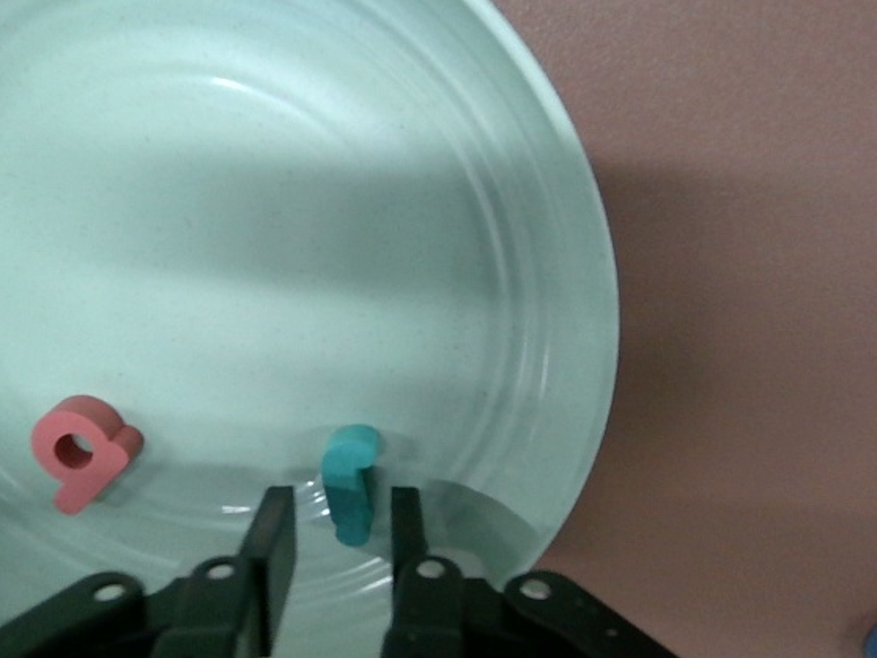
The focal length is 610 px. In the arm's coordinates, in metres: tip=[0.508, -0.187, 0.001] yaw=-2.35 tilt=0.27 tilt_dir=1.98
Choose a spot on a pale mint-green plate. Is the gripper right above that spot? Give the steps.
Pale mint-green plate: at (531, 189)
Where the gripper would land: (339, 522)
Error right in the image ≈ 0.045 m
Error up in the image ≈ 0.091 m
Image right, in the arm's axes = (cos(yaw), sin(yaw)) = (cos(-2.35), sin(-2.35)) = (-0.703, -0.711)
Image up, in the arm's axes = (-sin(yaw), cos(yaw)) = (0.711, -0.703)
Move = error right · image right + error up · image up = 0.045 · (-0.703, -0.711) + 0.091 · (0.711, -0.703) = (0.033, -0.096) m
Target = tip + move = (0.508, -0.187) + (0.033, -0.096) = (0.541, -0.283) m
Distance to move = √(0.033² + (-0.096)²) = 0.102 m
Lined up (within 0.02 m)? 0.102 ≥ 0.02, so no
